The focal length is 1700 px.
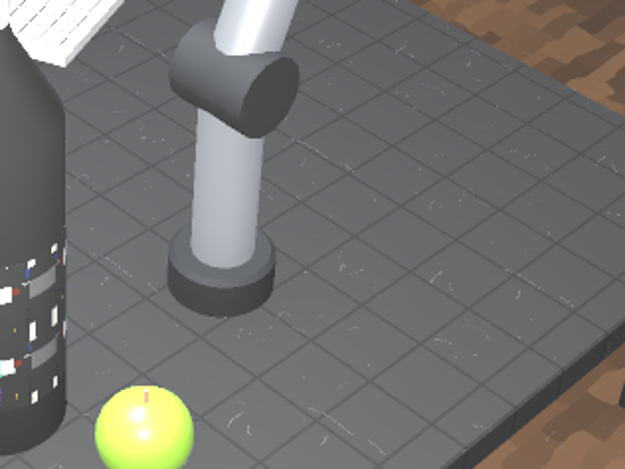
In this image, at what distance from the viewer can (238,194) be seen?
3.698ft

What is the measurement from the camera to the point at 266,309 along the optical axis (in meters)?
1.19

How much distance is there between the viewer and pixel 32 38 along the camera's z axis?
1399mm

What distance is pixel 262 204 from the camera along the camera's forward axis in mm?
1279

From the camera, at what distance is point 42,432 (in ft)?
3.51

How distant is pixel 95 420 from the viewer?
3.588 feet

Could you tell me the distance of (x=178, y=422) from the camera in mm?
1032
